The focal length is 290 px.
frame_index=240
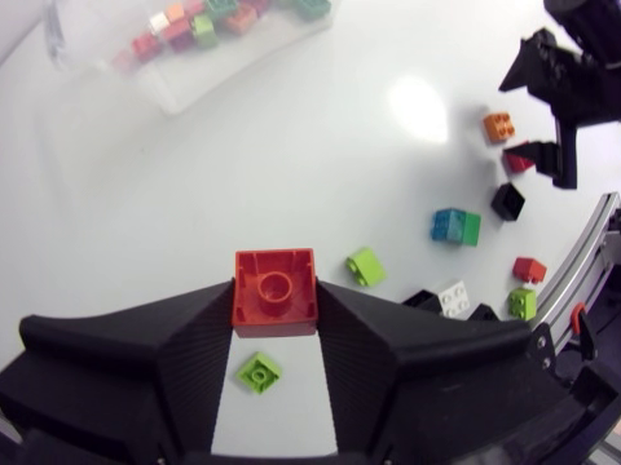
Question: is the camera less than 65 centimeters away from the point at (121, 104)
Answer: yes

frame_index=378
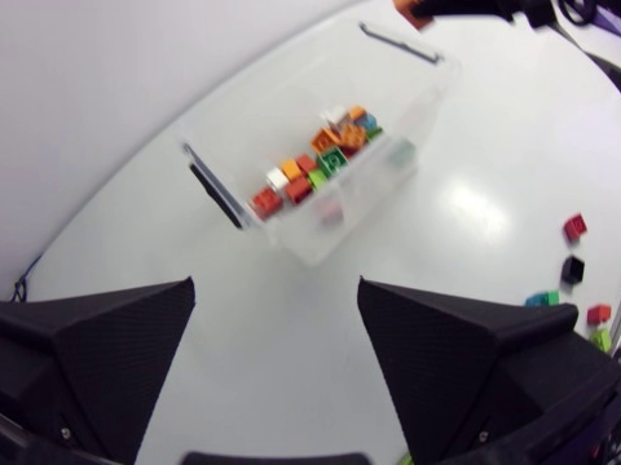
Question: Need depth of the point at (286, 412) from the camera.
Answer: around 30.9 centimeters

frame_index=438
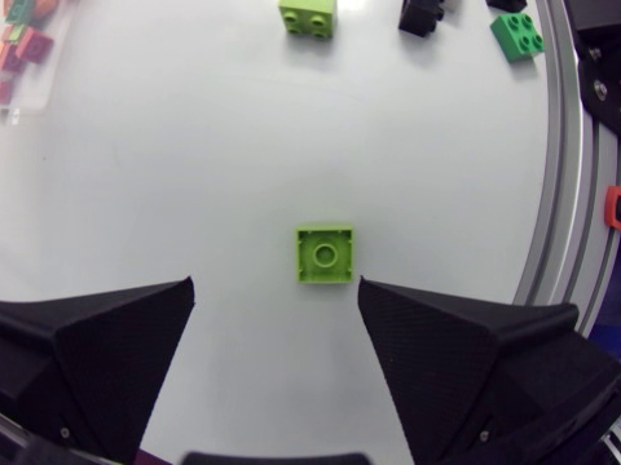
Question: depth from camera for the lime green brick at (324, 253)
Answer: around 16.6 centimeters

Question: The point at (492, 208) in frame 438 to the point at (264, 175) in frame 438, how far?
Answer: around 15.3 centimeters

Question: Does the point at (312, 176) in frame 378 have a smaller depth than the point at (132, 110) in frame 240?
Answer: no

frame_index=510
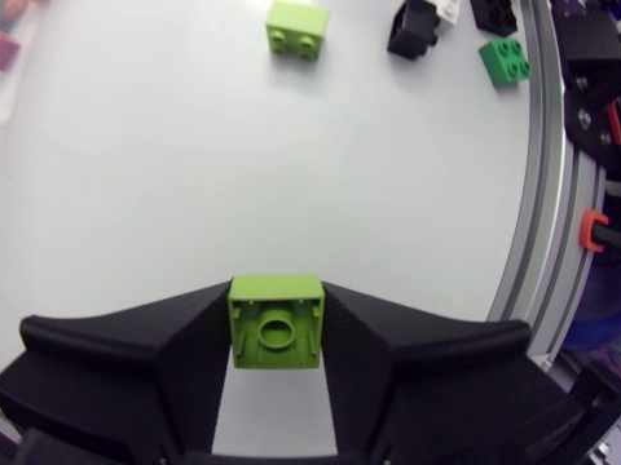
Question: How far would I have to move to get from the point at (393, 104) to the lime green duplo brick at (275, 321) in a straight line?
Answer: around 14.1 centimeters

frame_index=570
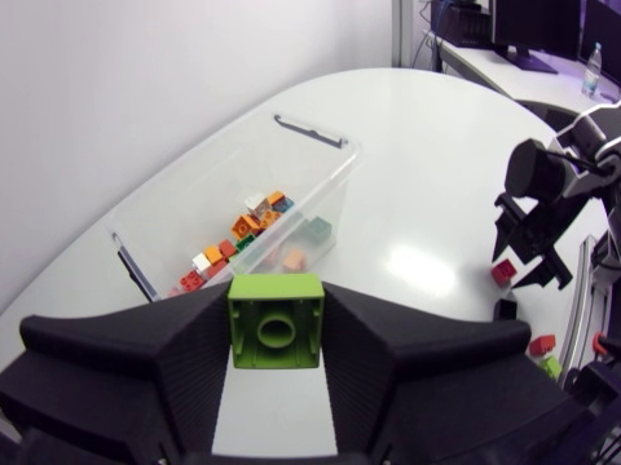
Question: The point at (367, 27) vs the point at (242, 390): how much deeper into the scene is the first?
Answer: around 66.6 centimeters

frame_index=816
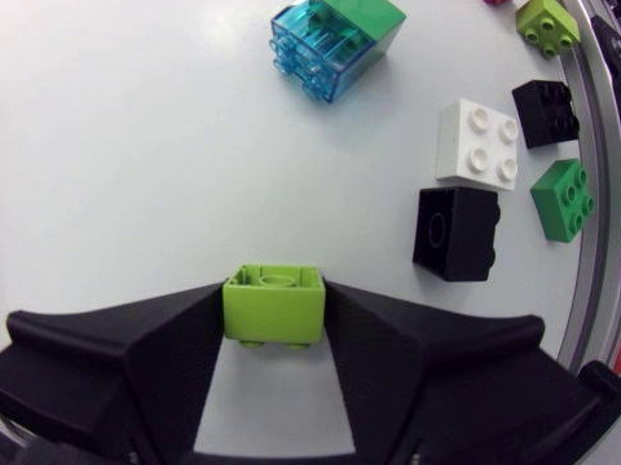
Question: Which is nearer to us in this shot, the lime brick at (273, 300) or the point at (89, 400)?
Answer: the point at (89, 400)

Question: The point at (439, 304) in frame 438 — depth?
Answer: around 6.8 centimeters

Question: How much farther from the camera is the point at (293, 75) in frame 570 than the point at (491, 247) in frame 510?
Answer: 65.2 centimeters

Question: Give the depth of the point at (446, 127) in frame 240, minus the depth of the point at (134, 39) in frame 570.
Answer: -12.6 centimeters

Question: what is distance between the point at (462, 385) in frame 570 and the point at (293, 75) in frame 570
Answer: around 95.6 centimeters

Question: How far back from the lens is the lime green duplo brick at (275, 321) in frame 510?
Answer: around 9.9 centimeters

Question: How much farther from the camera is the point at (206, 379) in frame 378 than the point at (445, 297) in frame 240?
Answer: 7.5 centimeters

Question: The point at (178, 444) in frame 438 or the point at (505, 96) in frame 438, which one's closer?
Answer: the point at (505, 96) in frame 438

